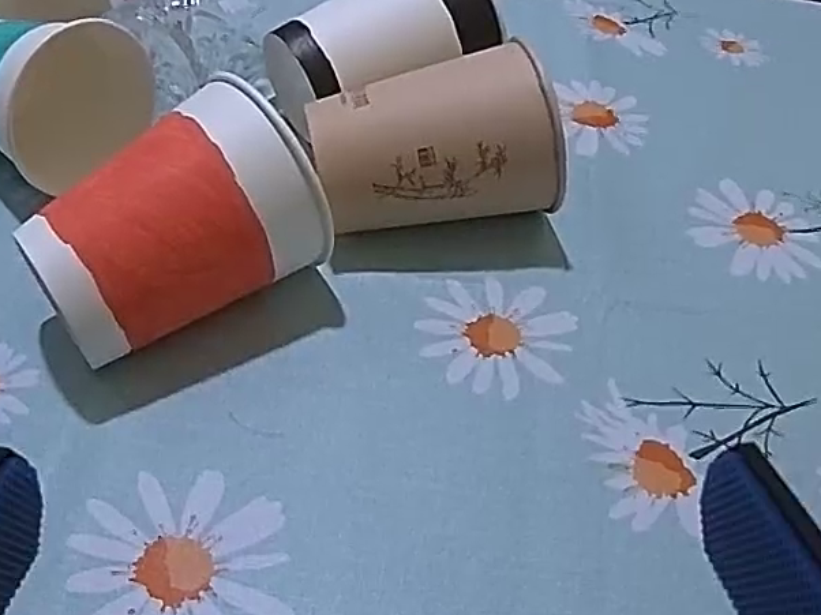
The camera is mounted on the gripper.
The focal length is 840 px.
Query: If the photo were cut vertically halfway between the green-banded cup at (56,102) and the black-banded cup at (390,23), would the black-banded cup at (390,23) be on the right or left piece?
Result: right
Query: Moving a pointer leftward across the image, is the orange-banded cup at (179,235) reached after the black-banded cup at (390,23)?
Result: yes
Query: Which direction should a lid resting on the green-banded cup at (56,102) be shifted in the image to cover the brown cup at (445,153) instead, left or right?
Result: right
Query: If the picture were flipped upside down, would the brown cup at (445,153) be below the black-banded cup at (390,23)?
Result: no
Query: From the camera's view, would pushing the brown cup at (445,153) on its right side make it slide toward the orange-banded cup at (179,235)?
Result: yes
